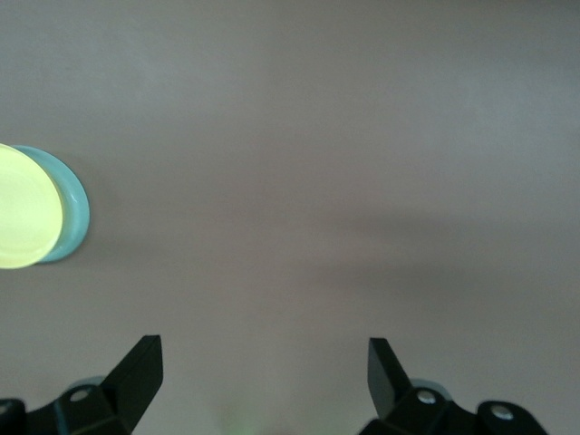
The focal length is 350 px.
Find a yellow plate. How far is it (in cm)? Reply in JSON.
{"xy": [31, 207], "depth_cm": 48.5}
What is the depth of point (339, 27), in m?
0.489
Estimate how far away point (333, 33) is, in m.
0.491
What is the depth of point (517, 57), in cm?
50.5
